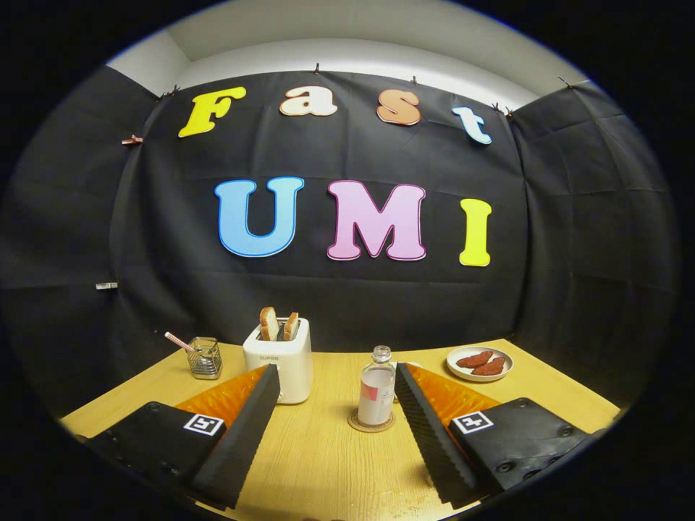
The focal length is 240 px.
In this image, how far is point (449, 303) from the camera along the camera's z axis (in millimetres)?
813

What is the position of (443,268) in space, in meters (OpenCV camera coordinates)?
(0.344, 0.032, 0.802)

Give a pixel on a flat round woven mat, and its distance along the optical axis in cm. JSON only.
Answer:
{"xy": [371, 425], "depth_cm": 31.3}

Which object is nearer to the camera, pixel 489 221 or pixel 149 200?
pixel 149 200

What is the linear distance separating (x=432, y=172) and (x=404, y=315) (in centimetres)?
61.2

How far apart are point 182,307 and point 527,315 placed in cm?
147.8

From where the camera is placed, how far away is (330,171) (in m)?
0.739

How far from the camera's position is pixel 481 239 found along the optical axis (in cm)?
83.3

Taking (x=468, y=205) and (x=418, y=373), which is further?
(x=468, y=205)

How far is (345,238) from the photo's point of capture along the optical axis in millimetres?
744

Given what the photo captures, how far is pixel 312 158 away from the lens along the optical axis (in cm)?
73.1

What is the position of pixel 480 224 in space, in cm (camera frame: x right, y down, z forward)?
(53.0, -16.9, 83.2)

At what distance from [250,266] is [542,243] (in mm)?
1239

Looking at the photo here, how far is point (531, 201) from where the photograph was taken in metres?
0.875

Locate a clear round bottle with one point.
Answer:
[377, 387]

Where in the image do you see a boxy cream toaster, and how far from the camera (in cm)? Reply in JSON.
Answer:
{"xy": [279, 359], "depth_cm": 36.5}

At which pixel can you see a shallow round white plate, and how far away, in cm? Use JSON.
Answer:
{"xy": [479, 363], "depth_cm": 51.2}

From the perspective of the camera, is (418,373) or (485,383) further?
(485,383)

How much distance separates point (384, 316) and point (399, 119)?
878 millimetres

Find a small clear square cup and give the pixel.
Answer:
(205, 359)

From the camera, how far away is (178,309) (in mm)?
678

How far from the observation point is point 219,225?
0.692 metres
